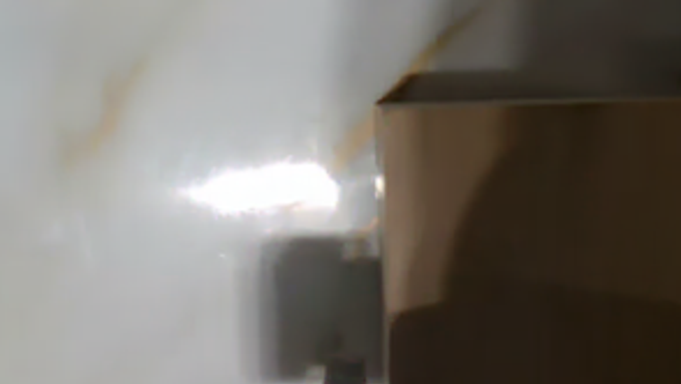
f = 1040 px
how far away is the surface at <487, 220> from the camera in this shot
17 cm
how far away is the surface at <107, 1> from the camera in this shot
24 cm
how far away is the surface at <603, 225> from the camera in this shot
17 cm
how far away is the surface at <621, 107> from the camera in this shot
18 cm
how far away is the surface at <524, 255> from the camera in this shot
17 cm
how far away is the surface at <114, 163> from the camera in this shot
24 cm
